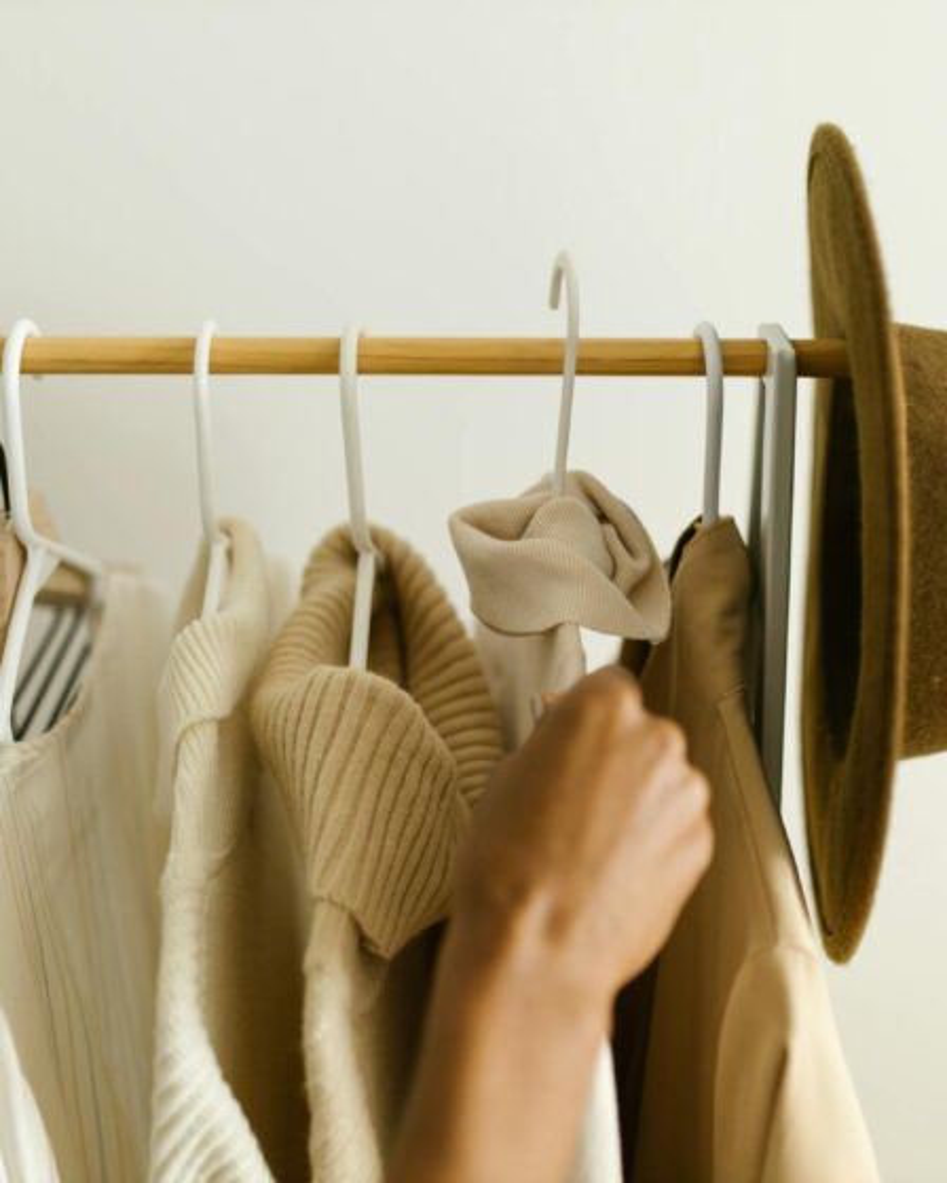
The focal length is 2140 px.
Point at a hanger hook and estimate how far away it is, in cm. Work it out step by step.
Pixel: (569, 358)
Endpoints: (561, 493), (567, 252)
Span in the image = √((567 − 561)² + (493 − 252)²) = 241 px
Real span ≈ 10.7 cm
Depth = focal length × real span / span in the image = 2140 × 10.7 / 241 = 95.0 cm
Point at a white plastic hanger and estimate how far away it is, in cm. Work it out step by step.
Pixel: (356, 499)
Endpoints: (347, 326), (364, 664)
Span in the image = √((364 − 347)² + (664 − 326)²) = 338 px
Real span ≈ 14.9 cm
Depth = focal length × real span / span in the image = 2140 × 14.9 / 338 = 94.3 cm
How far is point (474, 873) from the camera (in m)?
0.614
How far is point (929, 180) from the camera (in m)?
1.219
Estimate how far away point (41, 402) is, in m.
1.227
